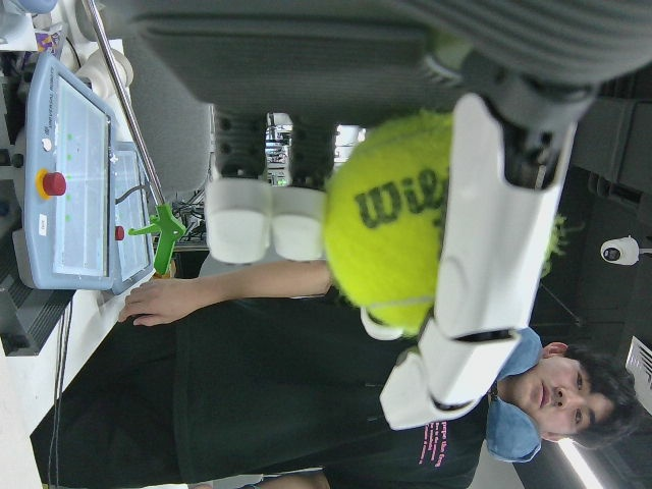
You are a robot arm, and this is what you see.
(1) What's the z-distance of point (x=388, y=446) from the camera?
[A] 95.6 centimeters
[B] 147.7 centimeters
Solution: A
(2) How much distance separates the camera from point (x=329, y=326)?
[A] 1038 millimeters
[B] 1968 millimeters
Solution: A
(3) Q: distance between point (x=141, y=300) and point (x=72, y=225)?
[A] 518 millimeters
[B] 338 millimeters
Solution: B
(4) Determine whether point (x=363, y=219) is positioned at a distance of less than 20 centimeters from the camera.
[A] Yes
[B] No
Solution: A
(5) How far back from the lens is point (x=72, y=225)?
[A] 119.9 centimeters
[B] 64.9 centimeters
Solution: B
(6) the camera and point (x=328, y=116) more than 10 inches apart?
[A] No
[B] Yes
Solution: A
